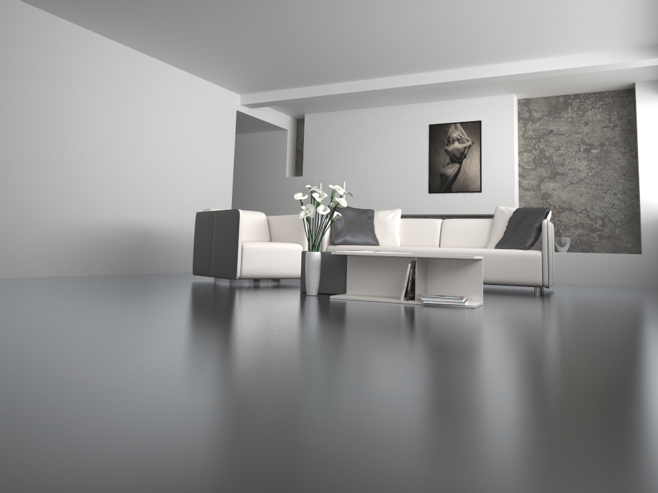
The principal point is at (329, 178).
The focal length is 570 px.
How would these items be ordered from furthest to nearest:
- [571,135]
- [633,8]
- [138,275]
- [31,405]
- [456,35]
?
[571,135] > [138,275] > [456,35] > [633,8] > [31,405]

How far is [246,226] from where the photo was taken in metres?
5.60

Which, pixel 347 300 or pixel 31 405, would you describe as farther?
pixel 347 300

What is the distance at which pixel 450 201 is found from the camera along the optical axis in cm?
789

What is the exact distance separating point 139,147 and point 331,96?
8.45 feet

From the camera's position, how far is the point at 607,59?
19.5 feet

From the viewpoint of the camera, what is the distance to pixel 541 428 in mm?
1076

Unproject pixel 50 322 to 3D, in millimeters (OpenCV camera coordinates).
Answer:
(-1132, 585, 2299)

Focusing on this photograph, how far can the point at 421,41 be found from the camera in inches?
231

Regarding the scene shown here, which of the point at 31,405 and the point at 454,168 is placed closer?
the point at 31,405

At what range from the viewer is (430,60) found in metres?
6.41

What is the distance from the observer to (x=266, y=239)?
5.70m

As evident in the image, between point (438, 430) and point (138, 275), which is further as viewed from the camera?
point (138, 275)

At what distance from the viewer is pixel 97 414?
1.08m

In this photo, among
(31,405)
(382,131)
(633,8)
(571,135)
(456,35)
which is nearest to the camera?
(31,405)

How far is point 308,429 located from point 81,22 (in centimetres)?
556

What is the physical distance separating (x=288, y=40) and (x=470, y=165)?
10.7 ft

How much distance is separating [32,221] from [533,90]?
19.9ft

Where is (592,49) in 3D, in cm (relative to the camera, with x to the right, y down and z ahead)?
(277, -136, 595)

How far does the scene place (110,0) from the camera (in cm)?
509

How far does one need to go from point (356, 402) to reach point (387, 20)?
461 centimetres

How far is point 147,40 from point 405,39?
9.02ft

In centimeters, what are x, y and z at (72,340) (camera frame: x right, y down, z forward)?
(-86, 54, 189)
